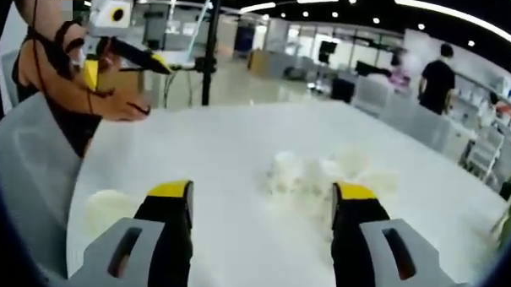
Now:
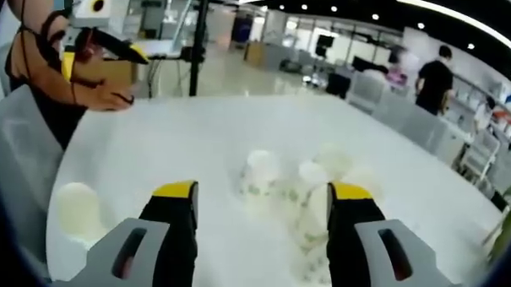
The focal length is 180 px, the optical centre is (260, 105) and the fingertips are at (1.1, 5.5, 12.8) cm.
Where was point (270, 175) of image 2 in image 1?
[296, 174]
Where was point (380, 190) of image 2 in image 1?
[393, 184]
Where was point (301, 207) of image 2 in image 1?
[325, 201]
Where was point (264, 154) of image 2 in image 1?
[290, 155]
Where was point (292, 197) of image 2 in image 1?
[316, 193]
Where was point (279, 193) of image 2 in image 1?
[303, 190]
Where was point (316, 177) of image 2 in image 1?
[337, 174]
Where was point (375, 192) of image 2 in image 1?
[386, 190]
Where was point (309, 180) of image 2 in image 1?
[331, 176]
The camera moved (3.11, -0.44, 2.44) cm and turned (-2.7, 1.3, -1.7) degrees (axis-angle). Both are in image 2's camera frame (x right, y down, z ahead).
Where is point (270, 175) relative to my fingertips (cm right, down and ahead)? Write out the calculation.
In image 1: (296, 174)
Lens distortion: too large to triangulate
Estimated depth ≈ 23.1 cm
Right of the camera ≈ 1.3 cm
Down from the camera ≈ 9.6 cm
From the fingertips = (right, down, depth) - fingertips = (1.3, 9.6, 23.1) - (1.1, 5.5, 12.8) = (0.2, 4.1, 10.3) cm
Would closing now pinch that exact spot? no
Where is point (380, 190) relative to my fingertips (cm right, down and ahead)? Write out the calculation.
In image 1: (393, 184)
Lens distortion: too large to triangulate
Estimated depth ≈ 22.1 cm
Right of the camera ≈ 19.5 cm
Down from the camera ≈ 13.9 cm
From the fingertips = (right, down, depth) - fingertips = (19.5, 13.9, 22.1) - (1.1, 5.5, 12.8) = (18.4, 8.4, 9.3) cm
Would closing now pinch that exact spot? no
